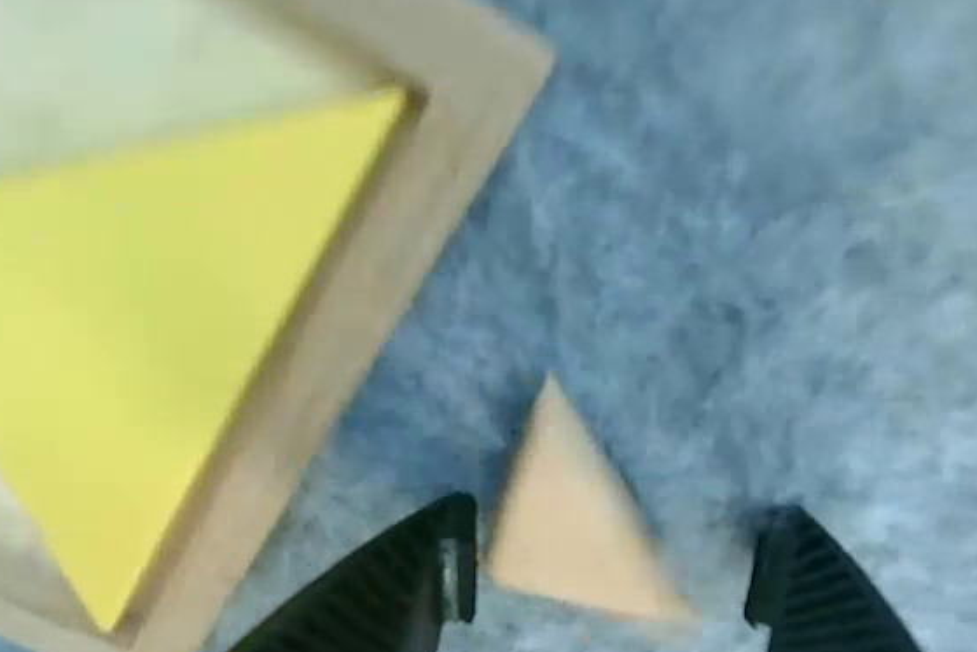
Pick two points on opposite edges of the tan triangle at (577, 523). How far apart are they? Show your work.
Physical size ≈ 2.3 cm
Edge pixels: (490, 573), (628, 494)
Size in pixels = sqrt((628 - 490)^2 + (573 - 494)^2) = 159 px
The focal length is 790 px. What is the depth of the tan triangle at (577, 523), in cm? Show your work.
Depth = focal length * physical size / size in pixels = 790 * 2.3 / 159 = 11.4 cm
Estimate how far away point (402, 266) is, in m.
0.094
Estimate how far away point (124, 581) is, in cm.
11.8
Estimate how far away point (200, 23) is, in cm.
8.4
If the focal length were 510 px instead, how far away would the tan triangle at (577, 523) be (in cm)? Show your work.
Depth = focal length * physical size / size in pixels = 510 * 2.3 / 159 = 7.4 cm
